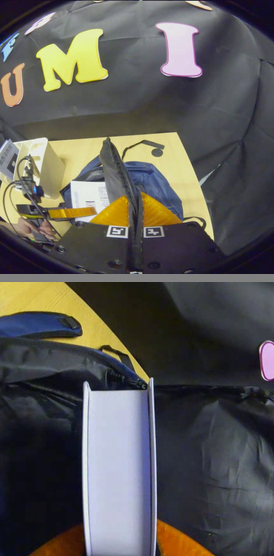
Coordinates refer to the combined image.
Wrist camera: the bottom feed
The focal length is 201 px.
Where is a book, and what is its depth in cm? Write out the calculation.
Position in the image: (117, 486)
Edge pixels: (82, 501), (156, 500)
Span in the image = √((156 − 82)² + (501 − 500)²) = 74 px
Physical span ≈ 3.9 cm
Distance = focal length × physical span / span in the image = 201 × 3.9 / 74 = 10.6 cm
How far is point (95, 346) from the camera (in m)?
0.369
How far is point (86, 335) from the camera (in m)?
0.342
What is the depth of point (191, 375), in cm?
57.6
